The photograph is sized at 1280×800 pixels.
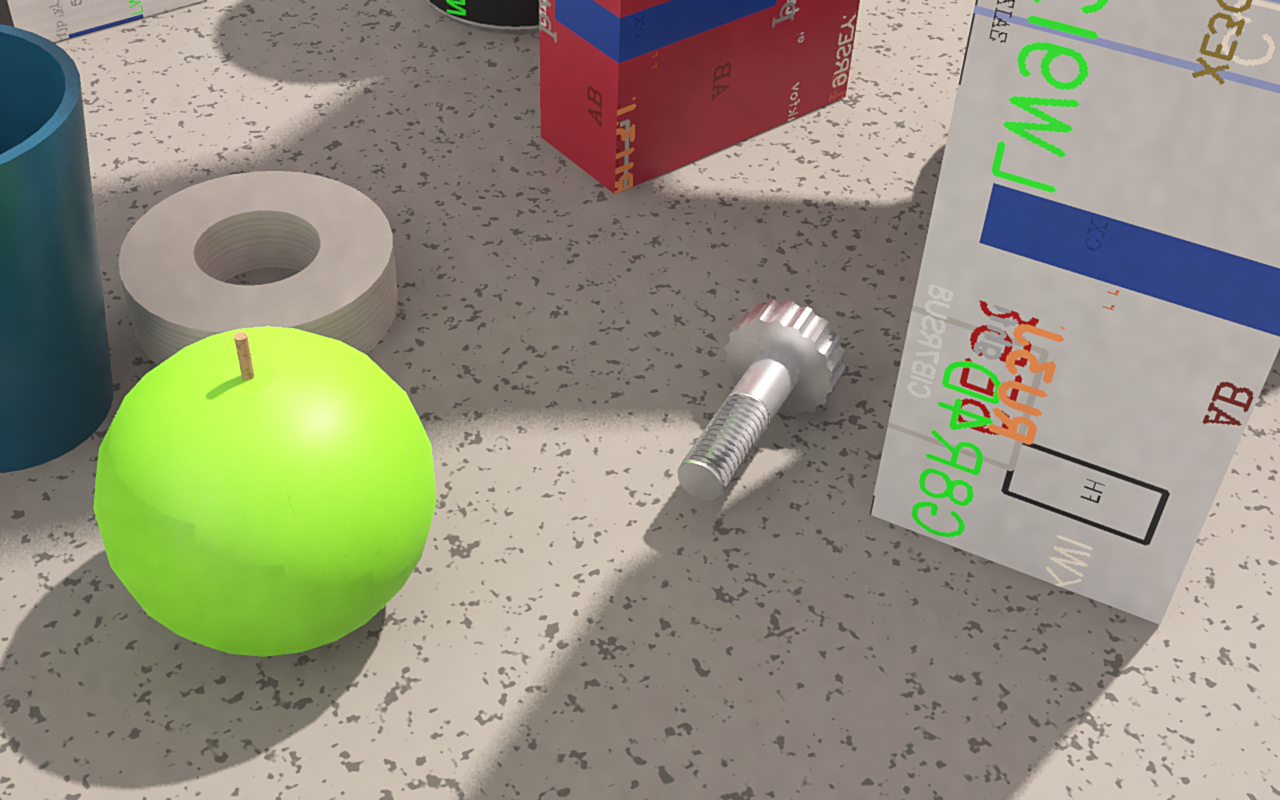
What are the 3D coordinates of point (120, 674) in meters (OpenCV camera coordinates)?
(-0.107, 0.057, 0.310)

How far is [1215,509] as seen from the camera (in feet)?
1.171

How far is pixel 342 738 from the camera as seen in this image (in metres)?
0.301

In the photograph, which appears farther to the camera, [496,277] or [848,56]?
[848,56]

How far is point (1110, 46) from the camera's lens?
0.255 m

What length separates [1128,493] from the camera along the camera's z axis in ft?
1.022

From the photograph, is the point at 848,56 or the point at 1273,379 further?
the point at 848,56

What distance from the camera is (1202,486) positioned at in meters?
0.302

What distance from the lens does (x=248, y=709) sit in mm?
305

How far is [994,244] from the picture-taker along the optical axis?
0.290 m

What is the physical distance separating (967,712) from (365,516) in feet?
0.427

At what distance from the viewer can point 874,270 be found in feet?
1.379

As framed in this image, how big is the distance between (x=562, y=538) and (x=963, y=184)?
122 mm

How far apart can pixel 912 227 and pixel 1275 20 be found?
19.8cm

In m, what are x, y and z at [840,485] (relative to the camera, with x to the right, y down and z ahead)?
(0.048, 0.020, 0.358)

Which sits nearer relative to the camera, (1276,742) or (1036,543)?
(1276,742)

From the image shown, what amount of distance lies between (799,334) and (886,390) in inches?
1.54

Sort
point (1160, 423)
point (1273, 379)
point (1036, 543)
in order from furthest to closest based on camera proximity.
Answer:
point (1273, 379), point (1036, 543), point (1160, 423)

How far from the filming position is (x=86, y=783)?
0.291 m

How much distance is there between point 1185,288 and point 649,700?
0.133 m

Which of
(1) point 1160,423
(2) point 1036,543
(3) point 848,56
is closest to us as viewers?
(1) point 1160,423

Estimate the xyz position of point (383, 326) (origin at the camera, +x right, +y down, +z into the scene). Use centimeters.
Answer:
(-6.7, -1.9, 39.0)

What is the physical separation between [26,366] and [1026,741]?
0.751 feet
